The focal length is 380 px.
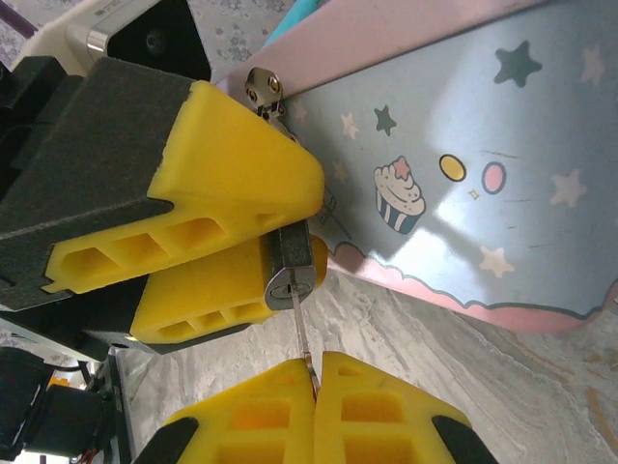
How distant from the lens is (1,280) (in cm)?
7.6

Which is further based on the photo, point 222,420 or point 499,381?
point 499,381

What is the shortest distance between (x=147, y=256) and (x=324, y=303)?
6.90 inches

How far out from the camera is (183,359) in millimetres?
348

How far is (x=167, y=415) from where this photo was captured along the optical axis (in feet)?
1.058

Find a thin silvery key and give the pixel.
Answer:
[304, 333]

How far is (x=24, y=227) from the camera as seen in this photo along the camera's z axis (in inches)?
2.70

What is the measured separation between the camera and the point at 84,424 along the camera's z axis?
1.203ft

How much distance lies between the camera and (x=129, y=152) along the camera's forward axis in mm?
77

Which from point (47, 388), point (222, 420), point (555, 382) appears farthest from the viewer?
point (47, 388)

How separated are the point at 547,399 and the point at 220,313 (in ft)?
0.405

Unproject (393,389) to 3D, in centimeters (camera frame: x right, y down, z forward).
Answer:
(1.6, 3.0, 7.2)

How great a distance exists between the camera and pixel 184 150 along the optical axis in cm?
7.5

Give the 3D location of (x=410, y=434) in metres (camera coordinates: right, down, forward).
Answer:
(0.016, 0.032, 0.059)

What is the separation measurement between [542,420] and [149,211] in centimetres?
15.1

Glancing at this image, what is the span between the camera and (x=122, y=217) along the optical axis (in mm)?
72

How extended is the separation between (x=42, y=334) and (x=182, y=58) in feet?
0.369

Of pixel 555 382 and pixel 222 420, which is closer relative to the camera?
pixel 222 420
